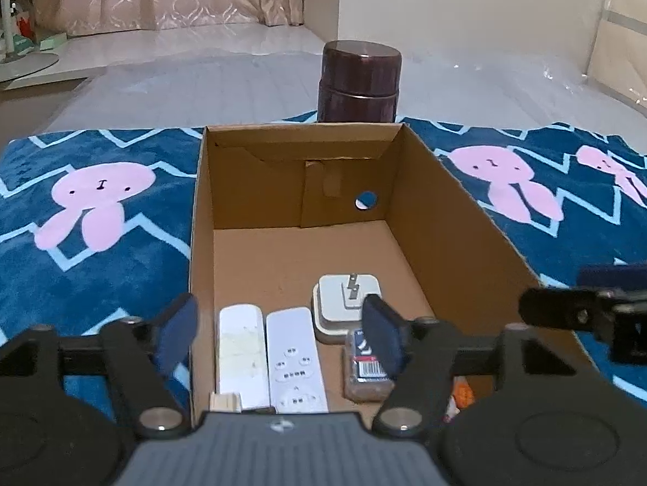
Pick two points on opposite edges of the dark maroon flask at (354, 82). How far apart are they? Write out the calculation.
Physical size ≈ 10.9 cm
Endpoints: (320, 79), (399, 87)
Size in pixels = sqrt((399 - 320)^2 + (87 - 79)^2) = 79 px
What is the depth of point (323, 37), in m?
1.493
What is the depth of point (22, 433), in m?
0.049
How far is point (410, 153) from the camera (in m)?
0.408
